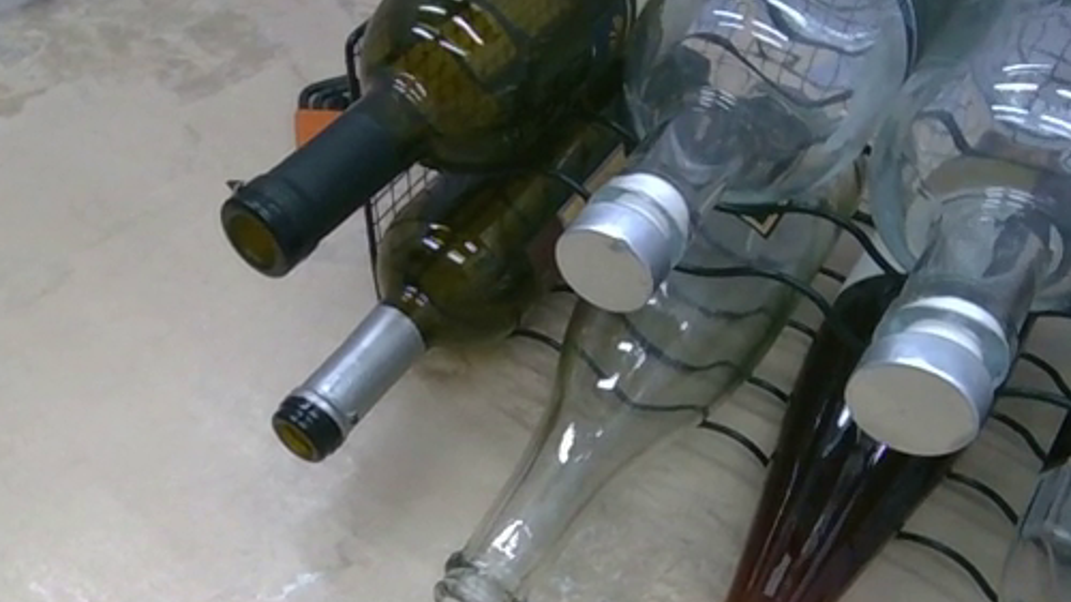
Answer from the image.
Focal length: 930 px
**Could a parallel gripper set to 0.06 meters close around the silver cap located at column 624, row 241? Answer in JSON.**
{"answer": true}

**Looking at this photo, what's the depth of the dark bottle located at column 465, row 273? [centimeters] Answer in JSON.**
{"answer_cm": 39.5}

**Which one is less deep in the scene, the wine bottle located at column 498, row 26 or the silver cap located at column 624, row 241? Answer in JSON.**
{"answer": "silver cap"}

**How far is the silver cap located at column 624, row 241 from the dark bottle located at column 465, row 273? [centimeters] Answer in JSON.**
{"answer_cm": 13.3}

